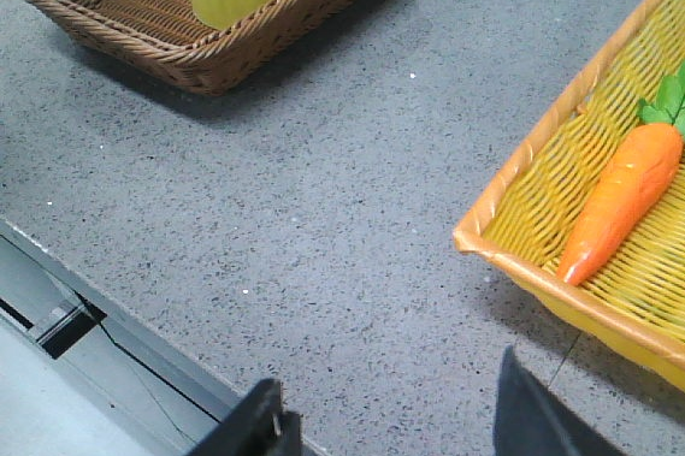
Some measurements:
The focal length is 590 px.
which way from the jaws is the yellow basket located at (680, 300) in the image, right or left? right
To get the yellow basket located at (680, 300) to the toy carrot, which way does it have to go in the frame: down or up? up
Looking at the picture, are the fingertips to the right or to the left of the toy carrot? left
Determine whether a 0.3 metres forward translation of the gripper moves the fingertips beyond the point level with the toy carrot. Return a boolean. true
